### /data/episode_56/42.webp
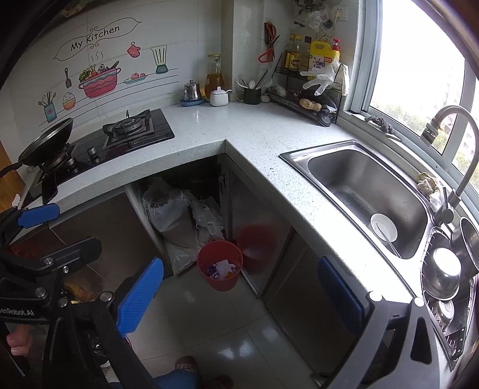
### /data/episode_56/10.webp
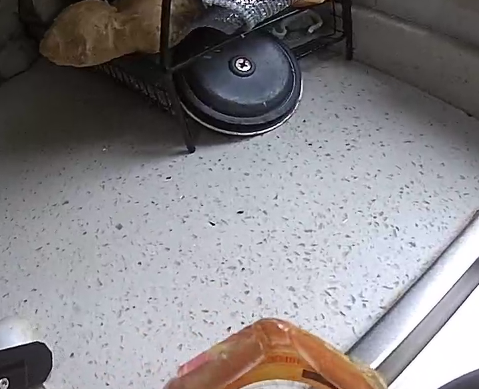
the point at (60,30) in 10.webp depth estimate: 22.1 cm.
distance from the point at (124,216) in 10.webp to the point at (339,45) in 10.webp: 20.3 cm.
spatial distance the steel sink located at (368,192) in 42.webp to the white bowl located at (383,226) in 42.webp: 16.8 cm.
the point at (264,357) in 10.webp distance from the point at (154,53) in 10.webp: 20.3 cm.
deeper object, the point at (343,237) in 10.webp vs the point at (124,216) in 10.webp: The point at (124,216) in 10.webp.
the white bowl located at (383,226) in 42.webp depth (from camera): 49.3 cm.
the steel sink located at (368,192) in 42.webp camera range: 60.3 cm.
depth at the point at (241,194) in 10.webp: 21.4 cm.
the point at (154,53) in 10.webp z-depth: 23.6 cm.
